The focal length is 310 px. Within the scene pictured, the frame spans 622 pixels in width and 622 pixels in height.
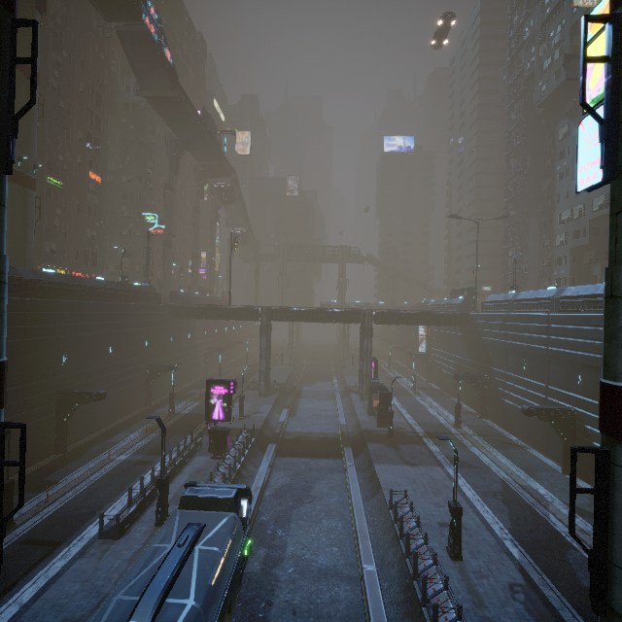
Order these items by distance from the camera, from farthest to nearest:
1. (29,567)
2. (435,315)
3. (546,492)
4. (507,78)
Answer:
(507,78) > (435,315) > (546,492) > (29,567)

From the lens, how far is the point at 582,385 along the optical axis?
22.6m

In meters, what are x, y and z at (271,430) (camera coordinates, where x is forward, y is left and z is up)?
(32.38, 4.10, -12.39)

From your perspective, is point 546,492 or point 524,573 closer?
point 524,573

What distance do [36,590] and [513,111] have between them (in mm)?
76288

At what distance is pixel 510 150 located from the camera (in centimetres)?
5181

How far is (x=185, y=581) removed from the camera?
1015 cm

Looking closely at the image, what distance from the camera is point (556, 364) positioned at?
25188 millimetres

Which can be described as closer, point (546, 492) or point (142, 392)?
point (546, 492)

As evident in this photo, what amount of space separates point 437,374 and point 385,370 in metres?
13.7

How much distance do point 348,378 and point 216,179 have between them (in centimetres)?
4803

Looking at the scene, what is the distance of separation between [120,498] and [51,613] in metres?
7.34

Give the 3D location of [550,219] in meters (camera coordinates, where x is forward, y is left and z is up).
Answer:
(45.94, -35.39, 13.57)

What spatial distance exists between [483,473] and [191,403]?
30.9 metres

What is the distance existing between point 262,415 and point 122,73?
59.9 meters

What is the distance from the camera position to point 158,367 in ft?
118

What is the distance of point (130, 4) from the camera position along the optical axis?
30.5 m

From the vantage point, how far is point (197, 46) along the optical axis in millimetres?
72625

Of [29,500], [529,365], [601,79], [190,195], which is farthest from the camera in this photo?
[190,195]

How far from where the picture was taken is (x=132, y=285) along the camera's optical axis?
34.8 metres

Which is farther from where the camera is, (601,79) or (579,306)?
(579,306)

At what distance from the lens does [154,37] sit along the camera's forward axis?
32000mm

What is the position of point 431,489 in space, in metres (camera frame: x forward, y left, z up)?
(20.61, -7.95, -11.82)
